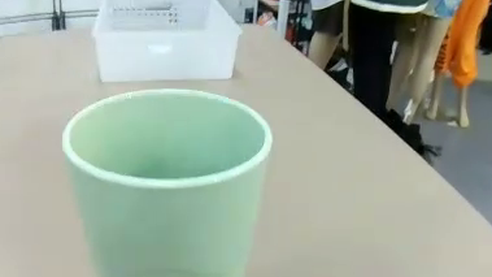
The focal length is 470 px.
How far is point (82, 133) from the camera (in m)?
0.196
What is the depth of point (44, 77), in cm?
64.8
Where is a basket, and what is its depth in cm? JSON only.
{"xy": [155, 35], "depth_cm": 61.8}
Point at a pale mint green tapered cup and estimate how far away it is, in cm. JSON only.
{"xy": [166, 161], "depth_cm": 23.4}
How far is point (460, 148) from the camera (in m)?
2.532
